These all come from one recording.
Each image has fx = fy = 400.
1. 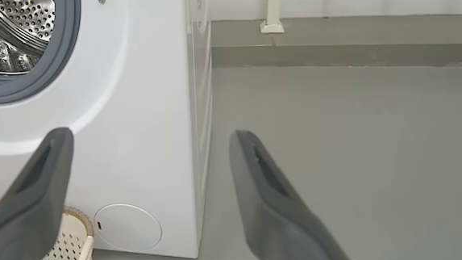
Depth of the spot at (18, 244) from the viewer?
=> Approximately 2.6 inches.
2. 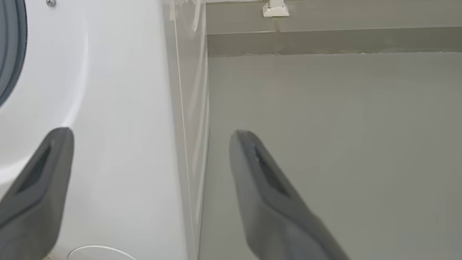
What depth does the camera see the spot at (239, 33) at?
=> Approximately 41.9 inches.
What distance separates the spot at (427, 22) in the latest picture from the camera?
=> Approximately 42.8 inches.
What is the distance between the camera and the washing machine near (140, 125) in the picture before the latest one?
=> Approximately 19.0 inches.
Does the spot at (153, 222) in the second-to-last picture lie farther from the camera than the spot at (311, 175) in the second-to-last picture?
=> No.
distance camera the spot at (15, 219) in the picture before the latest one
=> Approximately 2.6 inches.
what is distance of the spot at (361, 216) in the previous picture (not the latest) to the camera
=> Approximately 29.3 inches.
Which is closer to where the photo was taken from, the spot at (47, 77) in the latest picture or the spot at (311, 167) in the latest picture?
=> The spot at (47, 77) in the latest picture.
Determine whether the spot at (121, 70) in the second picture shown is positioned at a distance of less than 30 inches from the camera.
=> Yes.
